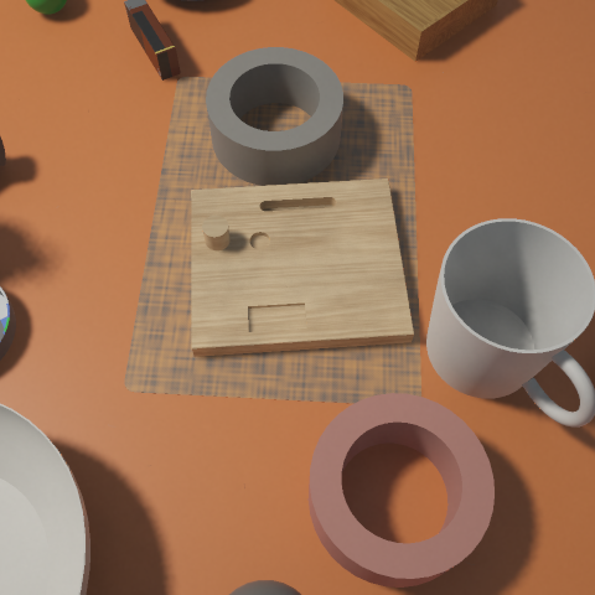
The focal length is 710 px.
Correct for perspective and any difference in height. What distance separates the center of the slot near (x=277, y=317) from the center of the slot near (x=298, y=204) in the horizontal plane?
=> Roughly 10.5 centimeters
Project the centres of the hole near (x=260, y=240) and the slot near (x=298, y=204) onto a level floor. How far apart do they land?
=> Roughly 4.7 centimeters
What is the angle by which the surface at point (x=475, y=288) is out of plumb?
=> Roughly 5 deg
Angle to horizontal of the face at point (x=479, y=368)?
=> Roughly 86 deg
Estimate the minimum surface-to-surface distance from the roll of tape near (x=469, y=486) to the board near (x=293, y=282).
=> Roughly 5.7 centimeters
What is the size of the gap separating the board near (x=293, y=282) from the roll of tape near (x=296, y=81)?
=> Roughly 0.9 centimeters
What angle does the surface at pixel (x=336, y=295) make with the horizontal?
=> Roughly 0 deg
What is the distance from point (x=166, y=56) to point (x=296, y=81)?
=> Roughly 12.5 centimeters
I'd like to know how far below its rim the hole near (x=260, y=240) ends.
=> Roughly 0.5 centimeters
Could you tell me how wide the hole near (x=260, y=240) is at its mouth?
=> Roughly 1.7 centimeters
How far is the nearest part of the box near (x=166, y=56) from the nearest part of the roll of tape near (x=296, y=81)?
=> Roughly 6.0 centimeters
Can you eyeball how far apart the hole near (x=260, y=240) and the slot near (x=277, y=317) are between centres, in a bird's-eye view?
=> Roughly 7.0 centimeters
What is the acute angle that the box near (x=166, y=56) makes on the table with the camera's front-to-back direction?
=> Roughly 29 deg
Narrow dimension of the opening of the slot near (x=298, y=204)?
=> Roughly 1.1 centimeters
